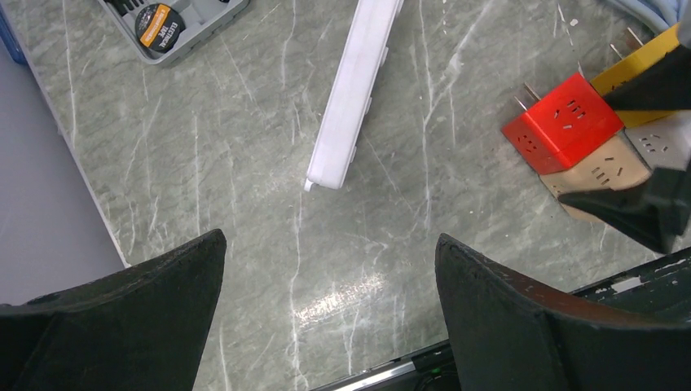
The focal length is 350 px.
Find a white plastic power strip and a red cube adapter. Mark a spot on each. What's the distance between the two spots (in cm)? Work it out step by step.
White plastic power strip: pixel (366, 50), depth ≈ 26.9 cm
Red cube adapter: pixel (569, 122), depth ≈ 28.7 cm
Gap in the image plane ≈ 17.6 cm
Depth gap = 28.7 - 26.9 = 1.8 cm
Total distance = √(gap in the image plane² + depth gap²) = √(17.6² + 1.8²) = 17.7 cm
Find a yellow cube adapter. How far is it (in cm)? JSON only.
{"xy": [644, 56], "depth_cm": 28.6}
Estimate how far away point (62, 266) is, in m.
0.33
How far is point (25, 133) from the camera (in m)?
0.35
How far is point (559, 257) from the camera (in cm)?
36.1
